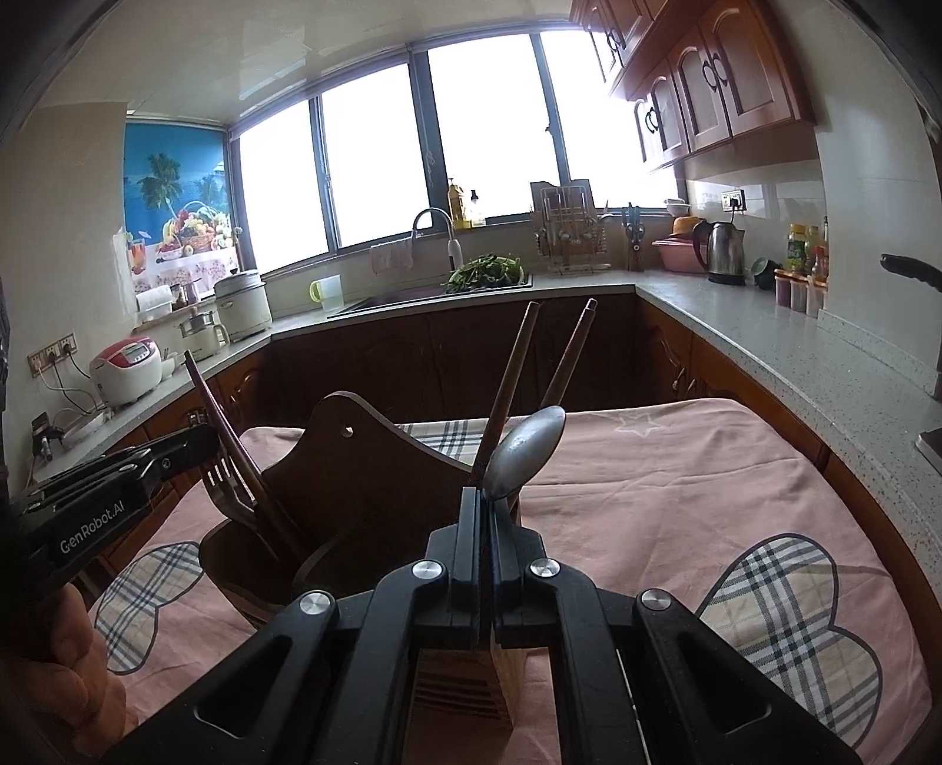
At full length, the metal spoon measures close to 4 centimeters.
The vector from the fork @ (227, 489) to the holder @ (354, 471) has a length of 7 centimeters.
